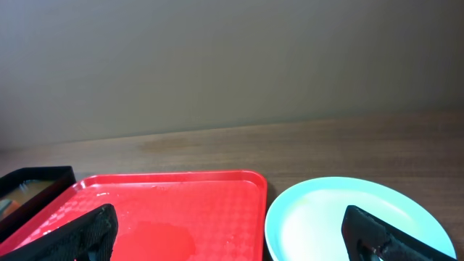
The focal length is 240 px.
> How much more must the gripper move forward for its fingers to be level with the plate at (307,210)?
Estimated 0.176 meters.
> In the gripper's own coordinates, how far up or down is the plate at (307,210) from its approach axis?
It's 0.164 meters down in the gripper's frame.
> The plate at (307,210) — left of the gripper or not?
No
